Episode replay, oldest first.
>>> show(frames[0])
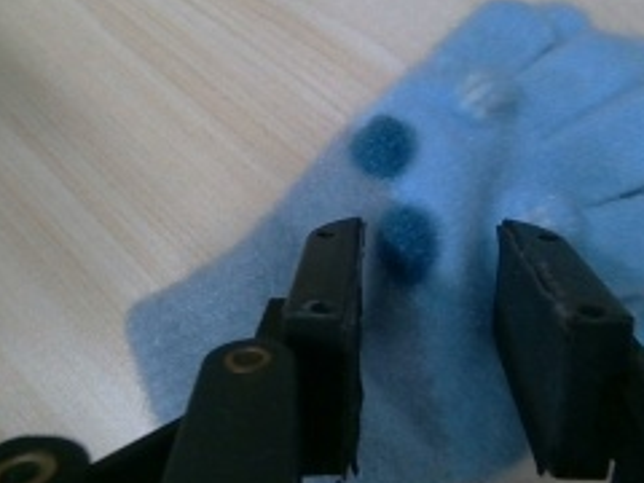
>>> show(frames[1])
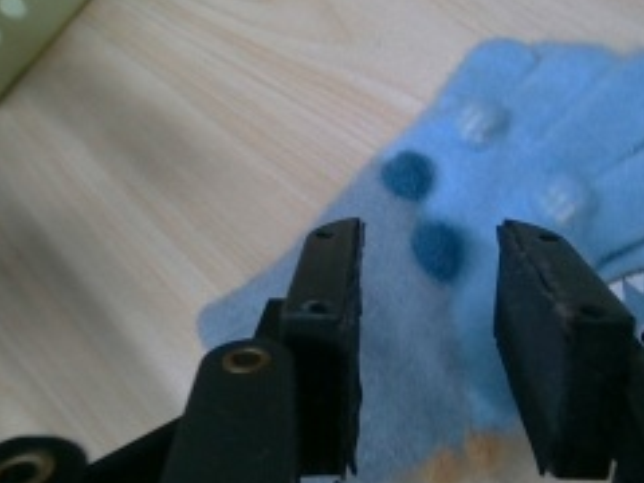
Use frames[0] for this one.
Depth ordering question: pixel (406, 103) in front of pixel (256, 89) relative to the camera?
Yes
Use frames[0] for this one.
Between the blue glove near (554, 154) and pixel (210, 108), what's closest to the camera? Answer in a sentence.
Comparing the blue glove near (554, 154) and pixel (210, 108), the smaller distance from the camera belongs to the blue glove near (554, 154).
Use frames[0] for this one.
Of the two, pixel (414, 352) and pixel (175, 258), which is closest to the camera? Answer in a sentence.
Of pixel (414, 352) and pixel (175, 258), the lower depth value goes to pixel (414, 352).
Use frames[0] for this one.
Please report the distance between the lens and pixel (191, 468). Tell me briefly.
In camera coordinates, pixel (191, 468) has a depth of 5 centimeters.
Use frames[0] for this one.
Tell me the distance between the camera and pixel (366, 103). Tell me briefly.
Pixel (366, 103) appears at a camera distance of 15 centimeters.
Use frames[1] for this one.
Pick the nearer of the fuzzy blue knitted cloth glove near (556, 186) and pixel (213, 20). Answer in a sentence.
Of the fuzzy blue knitted cloth glove near (556, 186) and pixel (213, 20), the one in front from the camera's view is the fuzzy blue knitted cloth glove near (556, 186).
